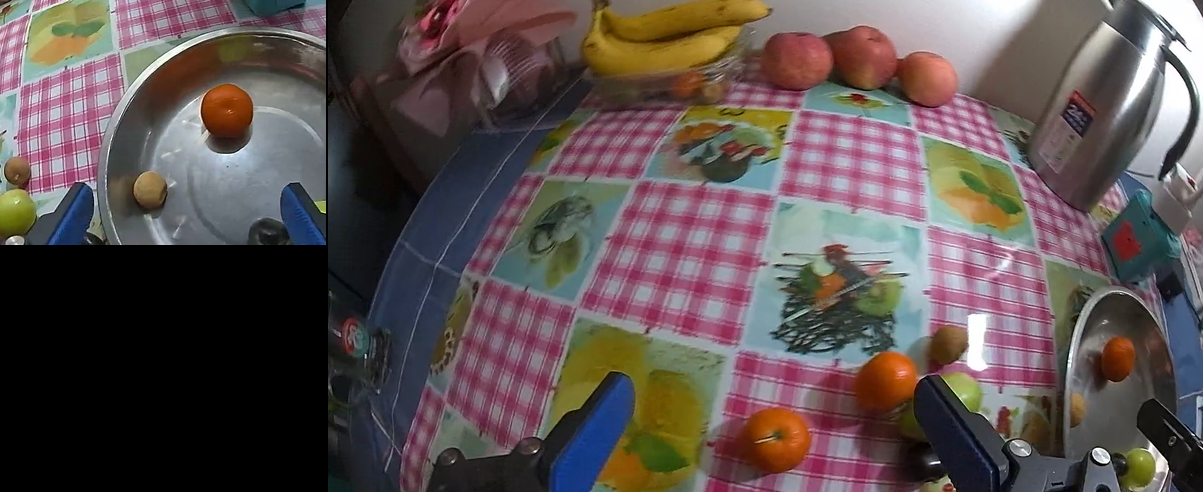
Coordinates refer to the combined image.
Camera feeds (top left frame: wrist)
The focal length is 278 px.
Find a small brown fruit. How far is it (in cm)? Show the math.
Pixel: (149, 189)
Endpoints: (132, 187), (167, 194)
Size in pixels = √((167 − 132)² + (194 − 187)²) = 36 px
Real size ≈ 2.5 cm
Depth = focal length × real size ÷ size in pixels = 278 × 2.5 ÷ 36 = 19.3 cm
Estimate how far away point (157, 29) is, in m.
0.278
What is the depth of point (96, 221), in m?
0.204
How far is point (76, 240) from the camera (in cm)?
8.9
